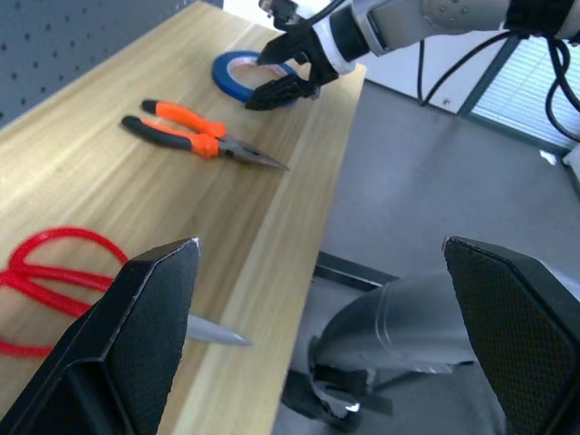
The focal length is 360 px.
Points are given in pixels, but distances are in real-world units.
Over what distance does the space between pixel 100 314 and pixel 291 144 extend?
353 mm

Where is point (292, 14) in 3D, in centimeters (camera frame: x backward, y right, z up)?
(-35.6, 0.5, 20.6)

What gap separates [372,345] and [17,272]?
348 millimetres

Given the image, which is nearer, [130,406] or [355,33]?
[130,406]

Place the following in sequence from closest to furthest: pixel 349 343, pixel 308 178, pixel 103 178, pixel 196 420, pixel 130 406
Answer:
pixel 130 406 → pixel 196 420 → pixel 103 178 → pixel 308 178 → pixel 349 343

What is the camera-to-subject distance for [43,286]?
231mm

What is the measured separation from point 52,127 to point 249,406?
0.299 m

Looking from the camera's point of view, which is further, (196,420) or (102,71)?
(102,71)

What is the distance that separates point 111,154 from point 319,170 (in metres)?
0.203

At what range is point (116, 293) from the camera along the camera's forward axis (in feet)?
0.221

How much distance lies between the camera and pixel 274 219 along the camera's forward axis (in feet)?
1.052

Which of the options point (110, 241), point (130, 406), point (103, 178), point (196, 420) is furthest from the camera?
point (103, 178)

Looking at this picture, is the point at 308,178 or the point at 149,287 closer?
the point at 149,287

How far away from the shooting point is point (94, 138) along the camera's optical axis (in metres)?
0.331

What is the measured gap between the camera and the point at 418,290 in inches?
14.80

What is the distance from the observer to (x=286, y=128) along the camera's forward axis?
418 mm

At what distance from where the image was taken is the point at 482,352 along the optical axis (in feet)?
0.264

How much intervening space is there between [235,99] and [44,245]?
26.3 cm

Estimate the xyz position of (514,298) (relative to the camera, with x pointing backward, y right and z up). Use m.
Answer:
(-0.070, 0.045, -0.016)

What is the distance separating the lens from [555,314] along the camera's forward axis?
60mm

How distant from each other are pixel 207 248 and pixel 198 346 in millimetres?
79

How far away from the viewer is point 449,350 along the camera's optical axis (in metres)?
0.335

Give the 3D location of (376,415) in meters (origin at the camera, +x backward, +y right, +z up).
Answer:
(-0.880, 0.222, -0.492)
